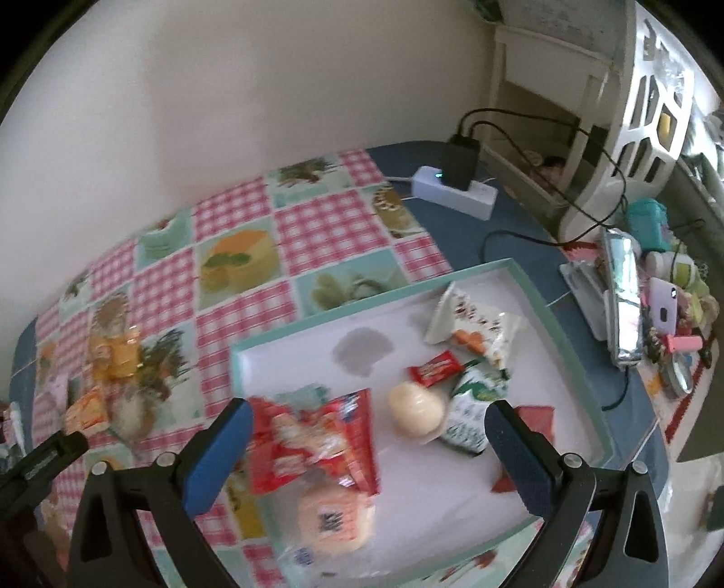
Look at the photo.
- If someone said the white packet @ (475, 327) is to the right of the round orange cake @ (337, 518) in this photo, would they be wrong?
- no
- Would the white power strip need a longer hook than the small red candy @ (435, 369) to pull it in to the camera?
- yes
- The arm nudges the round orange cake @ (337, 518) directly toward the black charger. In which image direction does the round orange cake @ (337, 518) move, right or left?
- right
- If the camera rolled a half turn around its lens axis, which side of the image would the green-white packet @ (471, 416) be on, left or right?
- left
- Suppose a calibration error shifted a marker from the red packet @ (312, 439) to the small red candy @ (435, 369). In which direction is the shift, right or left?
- right
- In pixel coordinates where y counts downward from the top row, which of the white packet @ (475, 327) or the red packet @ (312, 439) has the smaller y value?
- the white packet
